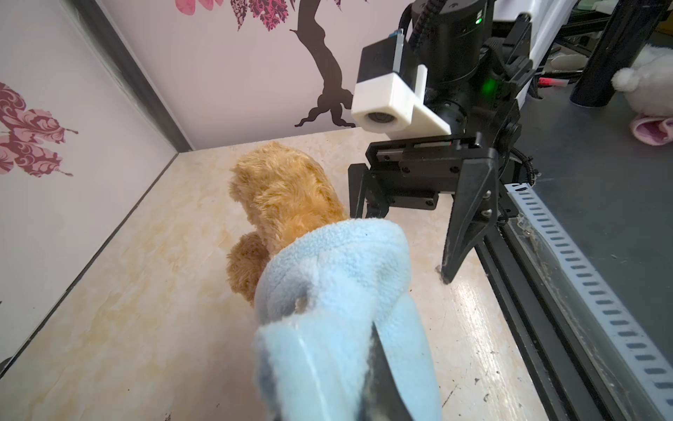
**Question:** I'm trying to figure out how much farther back the spot at pixel (229, 77) is than the shirt at (338, 277). Any idea? I need it in inches. Digits only.
**Answer:** 21.8

**Question:** Next, the distance between the shirt at (338, 277) and the spot at pixel (458, 73). I need it in inches. Digits only.
**Answer:** 8.9

**Question:** What's the range from the camera to the bear at (287, 196)? I need it in inches. Digits only.
**Answer:** 5.5

**Question:** Relative to the camera, is the spot at pixel (375, 379) nearer than the spot at pixel (458, 73)?
**Answer:** yep

